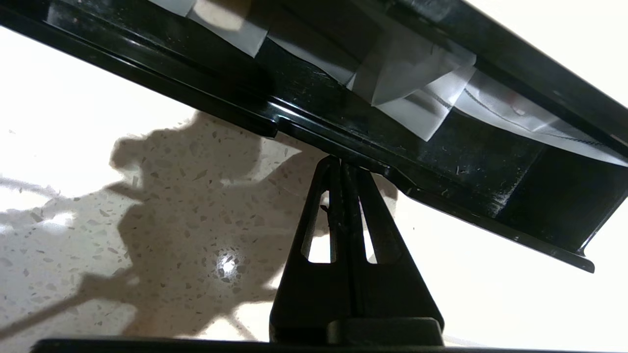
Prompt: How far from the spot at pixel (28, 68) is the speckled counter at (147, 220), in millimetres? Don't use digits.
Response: seventy-three millimetres

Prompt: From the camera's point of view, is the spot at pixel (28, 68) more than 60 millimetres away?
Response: yes

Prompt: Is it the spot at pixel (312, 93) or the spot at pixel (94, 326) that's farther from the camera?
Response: the spot at pixel (94, 326)

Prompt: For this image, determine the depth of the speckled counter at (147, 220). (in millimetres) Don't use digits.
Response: one hundred forty-six millimetres

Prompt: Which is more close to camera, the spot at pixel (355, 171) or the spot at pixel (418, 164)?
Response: the spot at pixel (355, 171)

